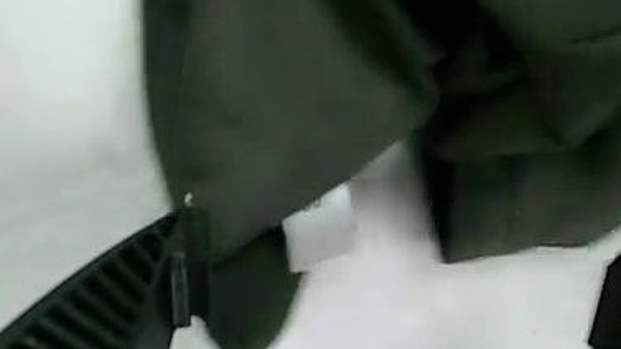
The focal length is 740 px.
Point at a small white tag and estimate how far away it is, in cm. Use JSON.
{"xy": [320, 232], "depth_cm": 15.3}
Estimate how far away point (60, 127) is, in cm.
17.9
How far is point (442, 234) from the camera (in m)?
0.167
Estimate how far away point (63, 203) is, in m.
0.182
